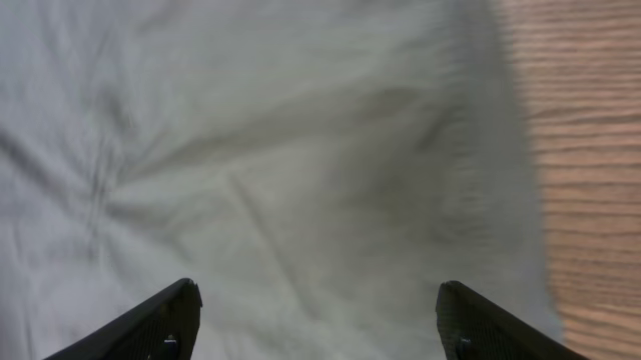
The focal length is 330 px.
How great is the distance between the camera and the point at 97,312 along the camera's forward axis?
318 mm

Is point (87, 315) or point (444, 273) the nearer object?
point (444, 273)

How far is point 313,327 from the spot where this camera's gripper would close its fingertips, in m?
0.19

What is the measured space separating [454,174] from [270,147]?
12.6 centimetres

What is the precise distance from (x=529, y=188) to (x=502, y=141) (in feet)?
0.11

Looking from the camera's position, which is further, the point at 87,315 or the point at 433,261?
the point at 87,315

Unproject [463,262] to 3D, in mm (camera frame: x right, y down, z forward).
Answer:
(98, 56, 217)

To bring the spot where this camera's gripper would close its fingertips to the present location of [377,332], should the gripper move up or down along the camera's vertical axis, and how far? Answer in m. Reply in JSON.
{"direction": "down", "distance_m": 0.083}

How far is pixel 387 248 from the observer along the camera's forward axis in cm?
23.0

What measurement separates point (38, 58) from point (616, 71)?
0.42 meters

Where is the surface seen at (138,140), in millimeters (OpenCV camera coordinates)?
(-149, -32, 268)

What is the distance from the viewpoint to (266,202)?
24.7 cm

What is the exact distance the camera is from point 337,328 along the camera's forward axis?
0.26 metres

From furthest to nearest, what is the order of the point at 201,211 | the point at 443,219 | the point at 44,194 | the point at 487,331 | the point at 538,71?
1. the point at 44,194
2. the point at 201,211
3. the point at 443,219
4. the point at 538,71
5. the point at 487,331

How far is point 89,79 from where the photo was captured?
27.0 cm

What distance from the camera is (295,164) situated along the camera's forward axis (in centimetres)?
23.5

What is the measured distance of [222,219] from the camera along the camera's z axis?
0.852ft

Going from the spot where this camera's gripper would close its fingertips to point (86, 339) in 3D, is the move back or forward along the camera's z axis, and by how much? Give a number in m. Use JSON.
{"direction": "back", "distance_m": 0.035}

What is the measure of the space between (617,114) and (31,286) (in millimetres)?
523

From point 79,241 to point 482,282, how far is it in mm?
350

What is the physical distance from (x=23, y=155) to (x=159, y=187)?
16.1 cm

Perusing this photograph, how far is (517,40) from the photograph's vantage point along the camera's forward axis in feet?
0.59

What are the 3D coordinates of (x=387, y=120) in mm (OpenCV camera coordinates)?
(45, -37, 209)

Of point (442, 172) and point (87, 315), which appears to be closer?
point (442, 172)

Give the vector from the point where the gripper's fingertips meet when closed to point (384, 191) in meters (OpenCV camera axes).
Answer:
(0.045, -0.026, 0.126)

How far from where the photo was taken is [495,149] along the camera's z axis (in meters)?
0.20

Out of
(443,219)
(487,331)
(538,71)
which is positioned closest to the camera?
(487,331)
